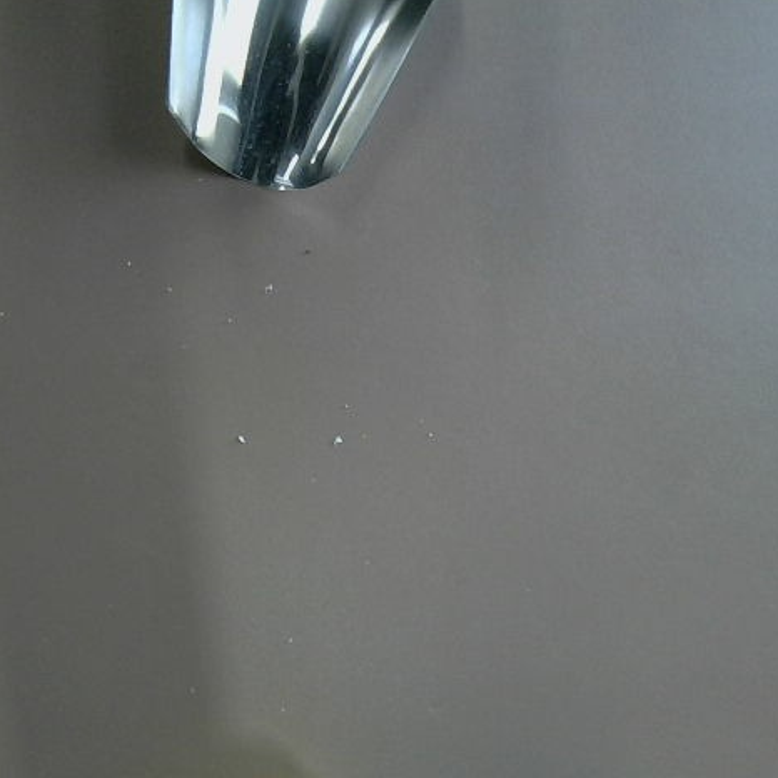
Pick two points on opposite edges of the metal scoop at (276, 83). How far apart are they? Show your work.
Actual size: about 8.2 cm
Endpoints: (167, 83), (391, 83)
Size in the image = 391 - 167 = 224 px
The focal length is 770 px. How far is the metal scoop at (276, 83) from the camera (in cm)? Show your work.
Depth = focal length * actual size / size in the image = 770 * 8.2 / 224 = 28.2 cm
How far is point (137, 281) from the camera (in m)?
0.311
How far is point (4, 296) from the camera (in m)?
0.309
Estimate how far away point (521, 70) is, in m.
0.309
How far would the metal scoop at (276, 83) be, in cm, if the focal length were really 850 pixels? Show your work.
Depth = focal length * actual size / size in the image = 850 * 8.2 / 224 = 31.1 cm
